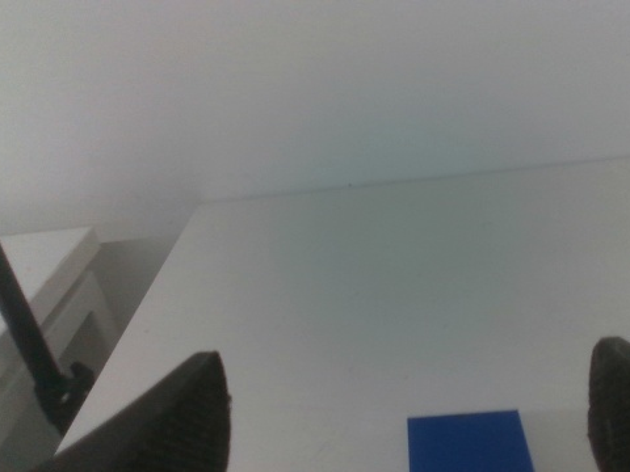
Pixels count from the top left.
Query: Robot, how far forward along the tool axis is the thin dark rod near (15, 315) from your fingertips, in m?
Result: approximately 0.299 meters
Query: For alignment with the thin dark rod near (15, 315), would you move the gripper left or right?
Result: left
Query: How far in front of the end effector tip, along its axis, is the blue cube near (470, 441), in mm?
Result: approximately 109 millimeters
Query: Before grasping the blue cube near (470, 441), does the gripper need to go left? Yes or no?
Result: no
